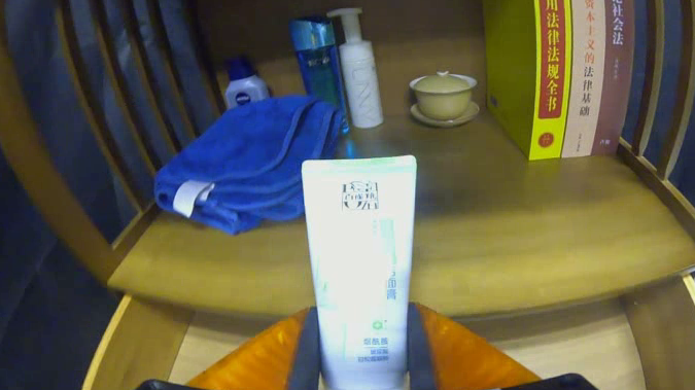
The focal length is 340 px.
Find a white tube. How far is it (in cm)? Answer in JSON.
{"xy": [356, 188], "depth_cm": 11.2}
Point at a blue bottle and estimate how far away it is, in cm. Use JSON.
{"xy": [310, 29], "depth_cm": 38.0}
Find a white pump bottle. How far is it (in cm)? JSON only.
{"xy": [356, 49], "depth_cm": 42.2}
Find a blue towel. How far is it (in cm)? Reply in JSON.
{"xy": [278, 132], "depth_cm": 33.0}
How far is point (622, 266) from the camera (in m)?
0.199
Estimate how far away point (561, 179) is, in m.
0.307
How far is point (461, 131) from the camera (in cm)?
43.5
